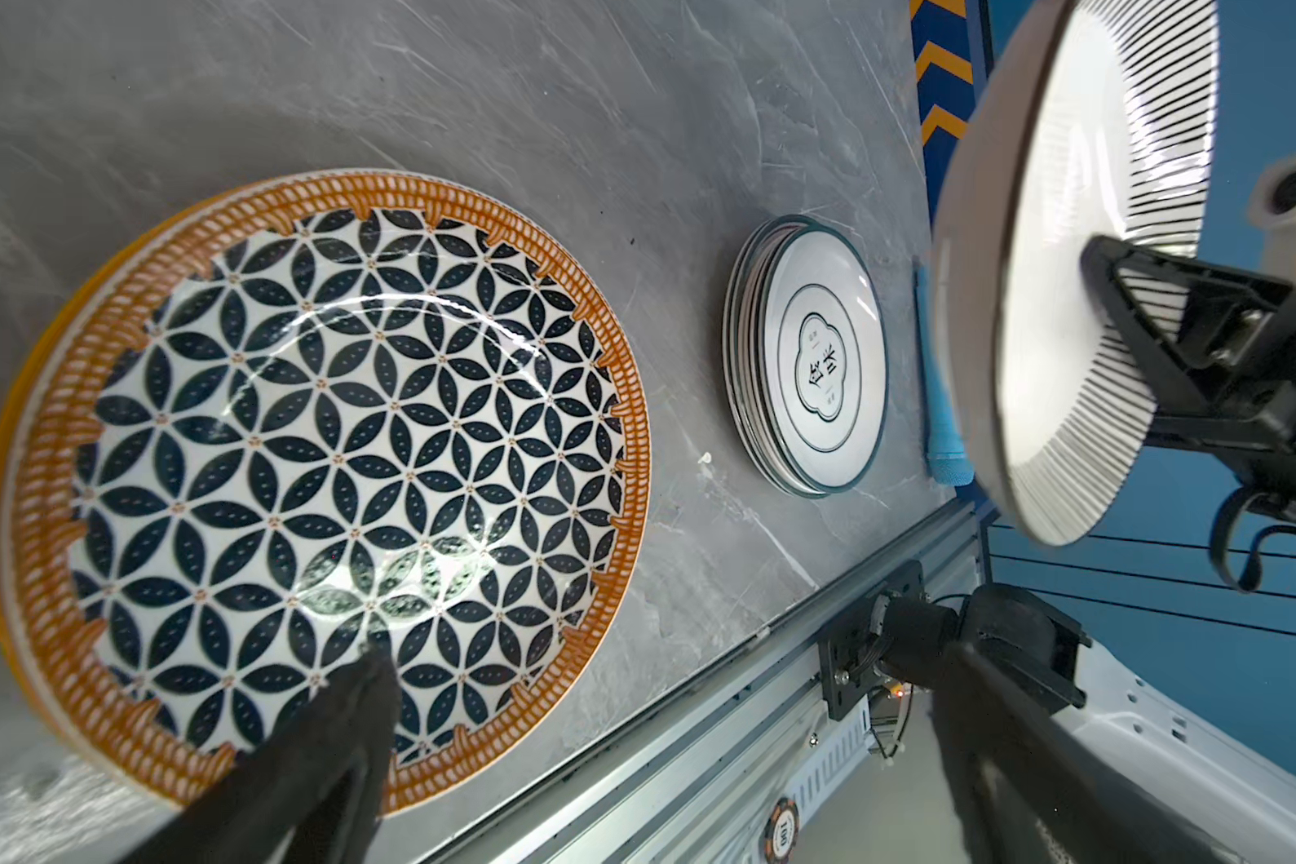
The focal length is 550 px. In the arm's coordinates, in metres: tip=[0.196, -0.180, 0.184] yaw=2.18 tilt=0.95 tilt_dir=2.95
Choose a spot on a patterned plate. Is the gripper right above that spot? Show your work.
Patterned plate: at (322, 454)
Going straight down, the gripper lands at: (358, 555)
Gap right in the image ≈ -0.013 m
Gap up in the image ≈ 0.035 m
Image right, in the arm's axes = (cos(yaw), sin(yaw)) = (cos(2.18), sin(2.18)) = (-0.572, 0.820)
Image up, in the arm's axes = (-sin(yaw), cos(yaw)) = (-0.820, -0.572)
Move = gap right × image right + gap up × image up = -0.013 × (-0.572, 0.820) + 0.035 × (-0.820, -0.572) = (-0.021, -0.031) m
Target = tip + move = (0.196, -0.180) + (-0.021, -0.031) = (0.175, -0.211) m
Distance to move = √((-0.021)² + (-0.031)²) = 0.037 m
Lined up (within 0.02 m)? 0.037 ≥ 0.02, so no
